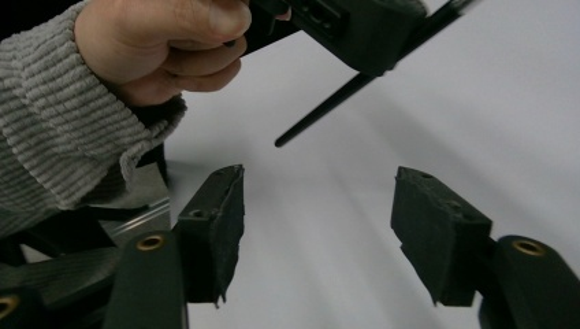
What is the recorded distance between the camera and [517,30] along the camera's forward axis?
1.034 feet

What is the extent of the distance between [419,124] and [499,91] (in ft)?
0.255

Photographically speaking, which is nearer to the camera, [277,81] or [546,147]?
[546,147]

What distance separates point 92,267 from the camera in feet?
1.226

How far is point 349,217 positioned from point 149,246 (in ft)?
0.602

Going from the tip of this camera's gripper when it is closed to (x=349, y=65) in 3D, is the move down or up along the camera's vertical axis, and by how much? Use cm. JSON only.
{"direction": "up", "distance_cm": 4.1}

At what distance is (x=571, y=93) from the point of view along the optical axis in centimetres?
24.1

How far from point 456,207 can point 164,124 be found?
19.3 centimetres

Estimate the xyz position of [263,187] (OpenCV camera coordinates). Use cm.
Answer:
(-2.5, 2.1, 28.0)

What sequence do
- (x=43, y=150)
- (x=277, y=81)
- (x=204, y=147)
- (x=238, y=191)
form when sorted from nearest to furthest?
(x=238, y=191), (x=43, y=150), (x=204, y=147), (x=277, y=81)

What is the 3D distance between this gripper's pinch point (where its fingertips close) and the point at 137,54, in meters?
0.111

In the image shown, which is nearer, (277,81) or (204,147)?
(204,147)

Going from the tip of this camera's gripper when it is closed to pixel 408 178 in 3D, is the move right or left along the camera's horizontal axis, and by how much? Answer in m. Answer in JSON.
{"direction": "right", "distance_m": 0.028}

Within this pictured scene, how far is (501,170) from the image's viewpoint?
8.50 inches

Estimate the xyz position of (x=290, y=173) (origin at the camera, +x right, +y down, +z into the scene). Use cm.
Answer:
(0.1, 0.9, 28.0)

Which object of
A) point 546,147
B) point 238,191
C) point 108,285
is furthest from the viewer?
point 546,147

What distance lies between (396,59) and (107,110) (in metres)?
0.168

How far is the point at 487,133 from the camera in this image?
241mm

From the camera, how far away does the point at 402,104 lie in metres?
0.294

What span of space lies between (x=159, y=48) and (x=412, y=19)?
121 mm

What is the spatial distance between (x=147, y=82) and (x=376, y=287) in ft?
0.629

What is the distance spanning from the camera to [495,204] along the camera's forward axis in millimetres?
201

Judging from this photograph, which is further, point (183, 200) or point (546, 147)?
point (183, 200)

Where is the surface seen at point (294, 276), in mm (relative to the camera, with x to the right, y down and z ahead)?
(4, 80, 213)

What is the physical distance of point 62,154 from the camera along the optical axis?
0.200m

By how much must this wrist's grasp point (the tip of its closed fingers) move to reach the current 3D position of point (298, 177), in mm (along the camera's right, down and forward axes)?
(0, 6, 161)

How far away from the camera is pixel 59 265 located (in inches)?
14.30
